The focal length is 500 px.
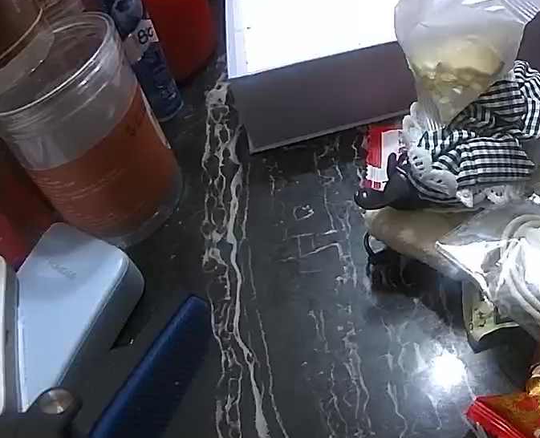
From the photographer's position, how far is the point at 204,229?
0.282 m

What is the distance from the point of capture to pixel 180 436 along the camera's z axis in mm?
216

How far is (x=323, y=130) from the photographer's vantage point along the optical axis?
0.298m

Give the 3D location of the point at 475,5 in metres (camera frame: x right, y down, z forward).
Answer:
(0.081, -0.087, 0.174)

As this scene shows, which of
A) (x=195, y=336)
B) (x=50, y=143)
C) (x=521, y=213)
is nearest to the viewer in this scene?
(x=195, y=336)

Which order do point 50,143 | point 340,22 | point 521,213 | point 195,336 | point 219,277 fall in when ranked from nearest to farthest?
point 195,336 < point 521,213 < point 50,143 < point 219,277 < point 340,22

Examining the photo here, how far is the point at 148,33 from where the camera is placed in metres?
0.300

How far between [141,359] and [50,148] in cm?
16.7

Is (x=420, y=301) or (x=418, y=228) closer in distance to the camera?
(x=418, y=228)

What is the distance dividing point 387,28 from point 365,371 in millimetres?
258

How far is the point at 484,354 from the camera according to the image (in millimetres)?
199

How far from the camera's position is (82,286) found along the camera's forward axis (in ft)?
0.798

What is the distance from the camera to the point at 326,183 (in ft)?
0.917

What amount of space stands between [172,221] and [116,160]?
6.0 cm

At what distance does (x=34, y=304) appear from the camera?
242mm

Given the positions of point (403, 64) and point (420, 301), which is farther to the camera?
point (403, 64)

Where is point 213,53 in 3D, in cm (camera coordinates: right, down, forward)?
(-5.1, -13.2, 38.7)

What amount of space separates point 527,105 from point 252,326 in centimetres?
17.3

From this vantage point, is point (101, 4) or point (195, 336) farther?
point (101, 4)

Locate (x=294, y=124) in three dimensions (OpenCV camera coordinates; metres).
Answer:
(0.014, -0.056, 0.293)

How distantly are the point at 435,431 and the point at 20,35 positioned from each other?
0.259 metres

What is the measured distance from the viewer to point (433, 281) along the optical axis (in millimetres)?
227

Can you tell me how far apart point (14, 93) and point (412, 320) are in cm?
22.1
